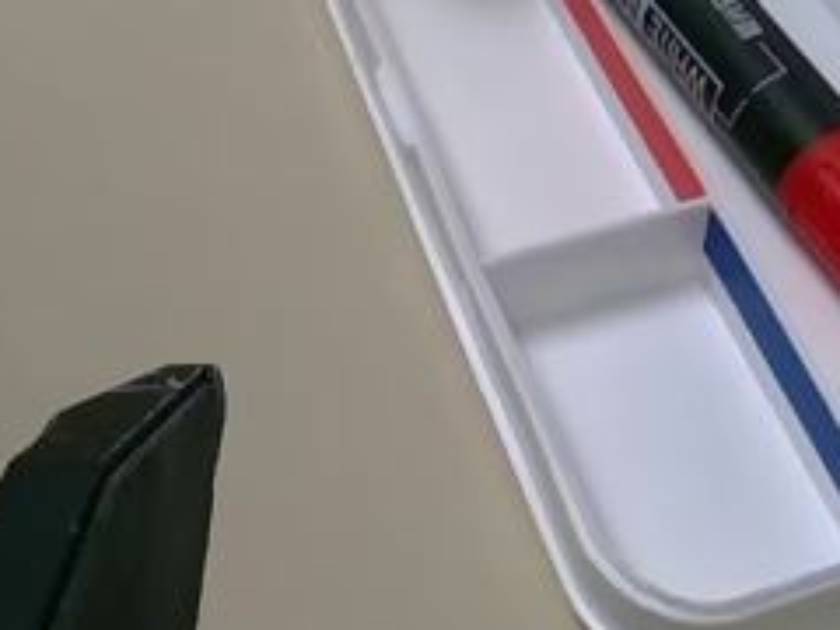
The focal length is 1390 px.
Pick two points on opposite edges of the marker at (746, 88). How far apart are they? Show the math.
Physical size ≈ 1.8 cm
Edges: (707, 120), (797, 47)
Size in the image = √((797 - 707)² + (120 - 47)²) = 116 px
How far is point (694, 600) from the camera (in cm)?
17.0
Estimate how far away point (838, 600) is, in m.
0.162
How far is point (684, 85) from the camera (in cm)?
22.2
